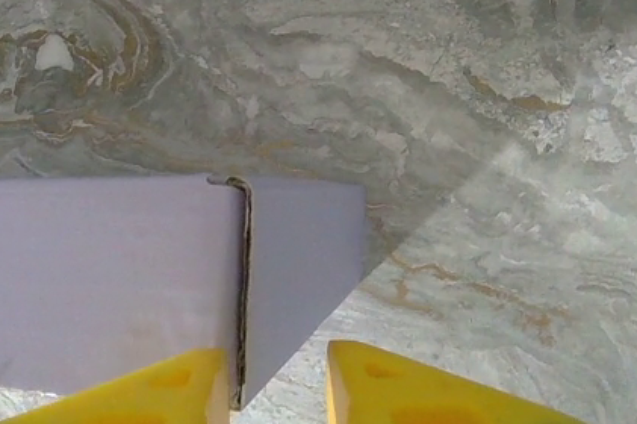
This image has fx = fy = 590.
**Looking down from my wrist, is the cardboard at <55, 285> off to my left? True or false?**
true

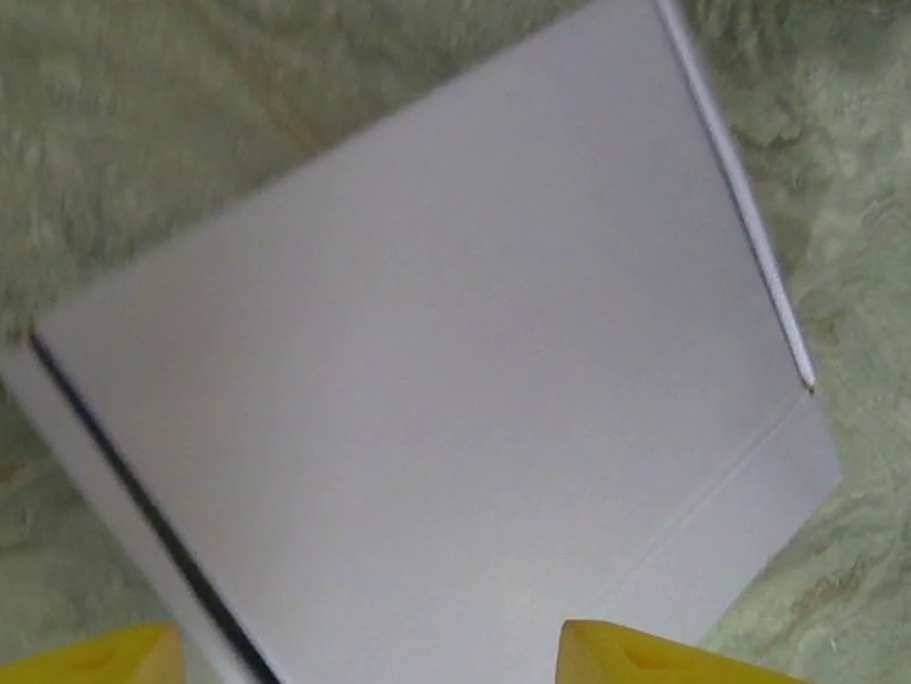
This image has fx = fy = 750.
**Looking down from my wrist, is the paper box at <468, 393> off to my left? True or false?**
false

